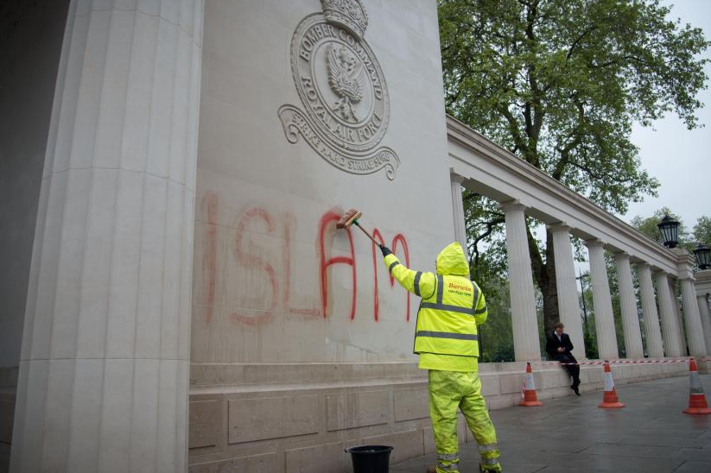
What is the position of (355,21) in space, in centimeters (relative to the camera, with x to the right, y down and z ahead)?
(0, -313, 727)

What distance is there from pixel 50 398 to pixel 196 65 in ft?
8.96

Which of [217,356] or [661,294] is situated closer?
[217,356]

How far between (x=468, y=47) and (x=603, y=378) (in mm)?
14199

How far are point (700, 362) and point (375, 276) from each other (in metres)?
24.5

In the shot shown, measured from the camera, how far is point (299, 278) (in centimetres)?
559

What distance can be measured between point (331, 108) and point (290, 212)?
1.72 meters

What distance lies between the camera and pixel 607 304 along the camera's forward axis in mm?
18142

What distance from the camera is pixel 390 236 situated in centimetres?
710

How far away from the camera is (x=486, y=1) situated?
72.3 feet

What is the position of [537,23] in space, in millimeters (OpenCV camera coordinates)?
(8468, -9886, 23030)

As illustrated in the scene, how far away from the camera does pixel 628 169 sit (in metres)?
22.5

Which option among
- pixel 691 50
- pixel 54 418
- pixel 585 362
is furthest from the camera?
pixel 691 50

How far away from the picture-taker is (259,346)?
198 inches

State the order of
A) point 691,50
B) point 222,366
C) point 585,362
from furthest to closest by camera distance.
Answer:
point 691,50 > point 585,362 > point 222,366

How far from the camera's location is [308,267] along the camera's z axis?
575 centimetres

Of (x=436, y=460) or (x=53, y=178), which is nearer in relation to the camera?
(x=53, y=178)

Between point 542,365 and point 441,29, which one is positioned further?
point 441,29

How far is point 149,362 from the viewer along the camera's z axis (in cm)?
347

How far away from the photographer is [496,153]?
1346 cm

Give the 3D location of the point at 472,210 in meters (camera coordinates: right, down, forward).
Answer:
(5.28, -1.18, 22.49)

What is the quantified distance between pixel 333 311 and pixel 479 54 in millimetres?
17177

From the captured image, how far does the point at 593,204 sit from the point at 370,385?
1541 centimetres
